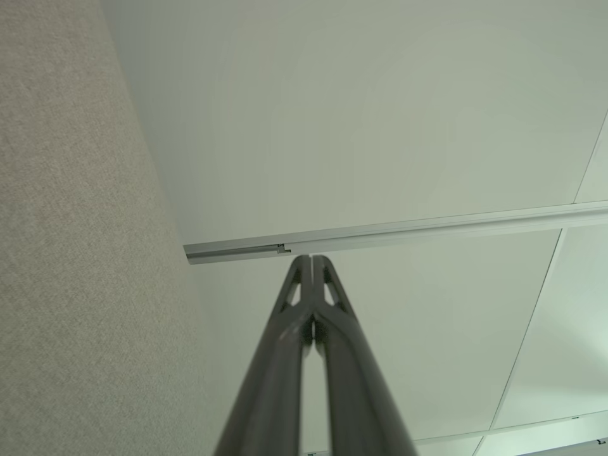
Q1. how much deeper in the frame is the point at (414, 208) than the point at (56, 319)
A1. 56.8 centimeters

Q2. I need to know if the point at (12, 378) is closer than 30 centimeters to the camera. Answer yes or no.
A2. yes

Q3. Which one is closer up, the point at (511, 412) or the point at (222, 321)?
A3. the point at (222, 321)

Q4. Camera distance of the point at (448, 161)?
A4. 70.9 centimeters

Q5. Estimate the camera's range to the point at (531, 166).
A5. 72.7 centimeters

